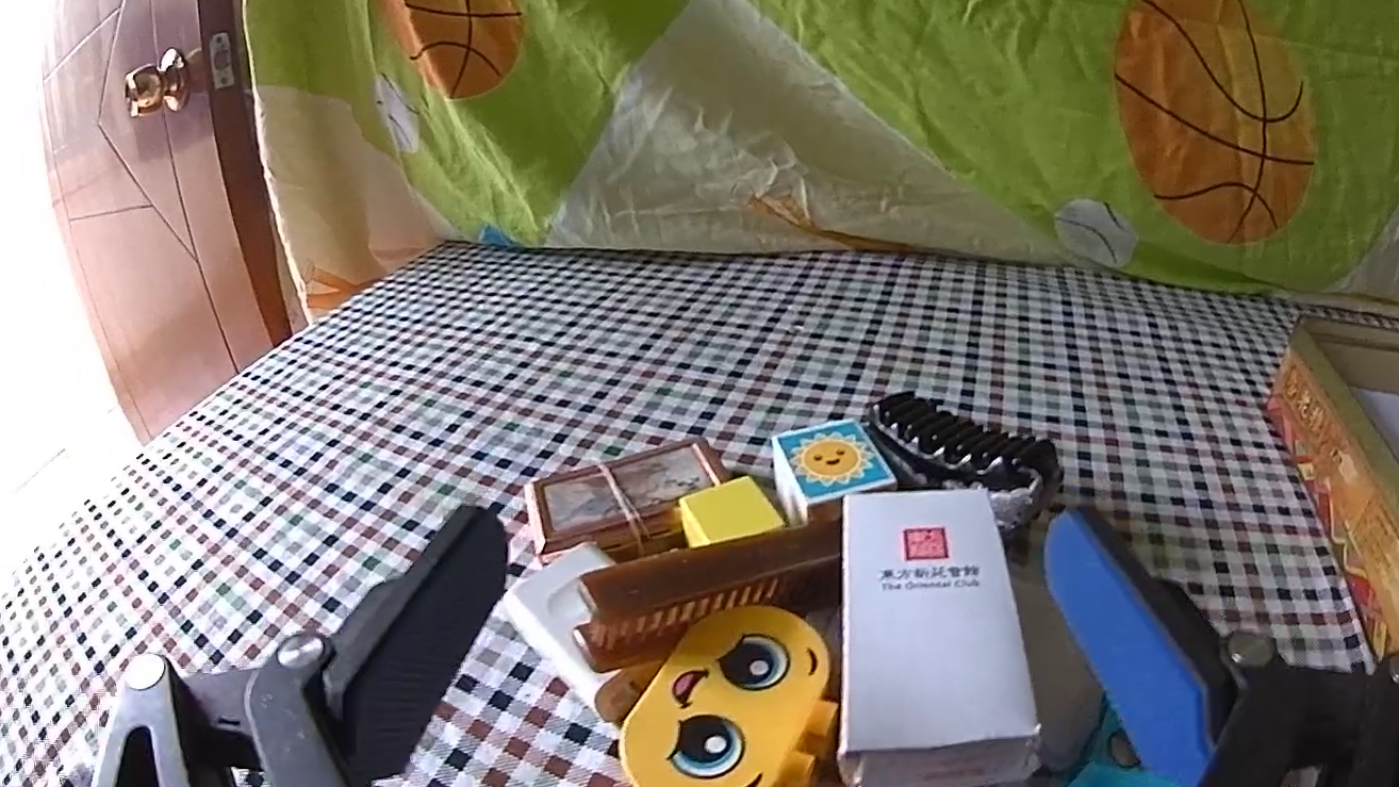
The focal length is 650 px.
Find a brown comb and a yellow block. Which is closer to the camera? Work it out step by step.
Brown comb: at (709, 584), depth: about 15.5 cm
Yellow block: at (730, 514), depth: about 19.5 cm
Comparison: 15.5 < 19.5
Answer: brown comb
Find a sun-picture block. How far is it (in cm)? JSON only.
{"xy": [832, 466], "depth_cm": 21.0}
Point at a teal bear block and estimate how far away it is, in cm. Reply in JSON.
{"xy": [1114, 781], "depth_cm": 11.7}
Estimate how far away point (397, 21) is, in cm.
37.8
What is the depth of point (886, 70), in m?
0.36
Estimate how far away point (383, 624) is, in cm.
6.8
